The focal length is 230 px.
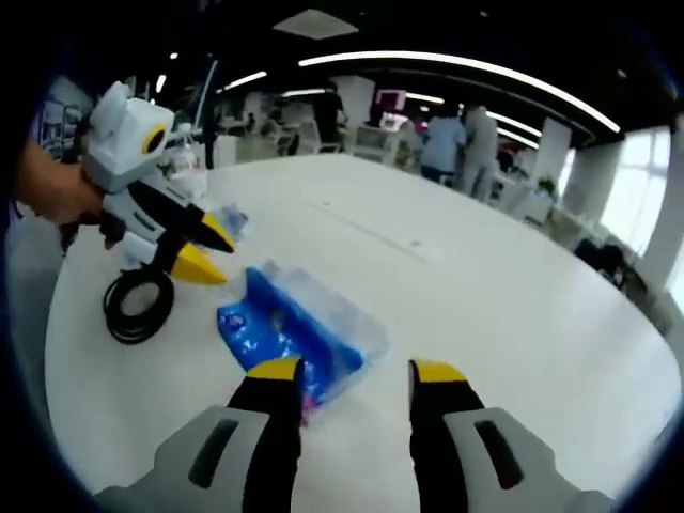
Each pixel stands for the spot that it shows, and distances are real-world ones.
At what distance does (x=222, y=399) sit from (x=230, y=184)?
0.54m

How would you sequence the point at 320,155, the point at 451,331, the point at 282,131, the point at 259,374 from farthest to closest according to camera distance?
the point at 282,131 → the point at 320,155 → the point at 451,331 → the point at 259,374

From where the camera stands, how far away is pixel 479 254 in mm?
379

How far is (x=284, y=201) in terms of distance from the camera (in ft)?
1.46

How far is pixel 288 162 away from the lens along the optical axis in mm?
772

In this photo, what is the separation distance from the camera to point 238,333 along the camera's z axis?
0.17 m

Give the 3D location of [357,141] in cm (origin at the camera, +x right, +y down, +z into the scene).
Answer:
(6.6, -143.6, 247.1)

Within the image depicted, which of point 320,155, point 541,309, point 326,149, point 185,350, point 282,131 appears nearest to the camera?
point 185,350

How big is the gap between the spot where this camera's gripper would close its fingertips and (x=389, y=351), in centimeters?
7.4

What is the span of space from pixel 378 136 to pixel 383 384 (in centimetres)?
277.0

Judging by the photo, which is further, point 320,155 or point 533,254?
point 320,155

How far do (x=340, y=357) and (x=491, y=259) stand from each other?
361 millimetres

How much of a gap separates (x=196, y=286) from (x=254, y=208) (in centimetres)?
22.7

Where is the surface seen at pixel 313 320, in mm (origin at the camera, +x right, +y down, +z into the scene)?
(-29, 45, 166)

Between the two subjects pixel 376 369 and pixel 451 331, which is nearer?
pixel 376 369

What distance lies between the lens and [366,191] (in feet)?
1.87

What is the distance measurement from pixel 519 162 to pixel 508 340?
558.8 centimetres

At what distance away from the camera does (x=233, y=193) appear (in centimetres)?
45.8

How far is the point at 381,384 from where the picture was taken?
164mm

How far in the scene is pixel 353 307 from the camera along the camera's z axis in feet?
0.76

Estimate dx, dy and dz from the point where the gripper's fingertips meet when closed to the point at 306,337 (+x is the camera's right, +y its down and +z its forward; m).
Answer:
(-0.046, 0.003, 0.037)

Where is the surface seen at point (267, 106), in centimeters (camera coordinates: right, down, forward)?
(-196.2, -359.4, 411.7)

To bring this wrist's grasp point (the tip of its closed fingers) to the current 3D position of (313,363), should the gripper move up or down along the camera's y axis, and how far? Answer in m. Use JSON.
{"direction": "down", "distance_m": 0.022}

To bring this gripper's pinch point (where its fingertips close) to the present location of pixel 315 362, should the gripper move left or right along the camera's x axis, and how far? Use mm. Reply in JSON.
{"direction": "left", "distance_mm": 38}

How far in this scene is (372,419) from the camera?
5.41 inches

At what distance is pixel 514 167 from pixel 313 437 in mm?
5761

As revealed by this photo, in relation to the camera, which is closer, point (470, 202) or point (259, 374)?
point (259, 374)
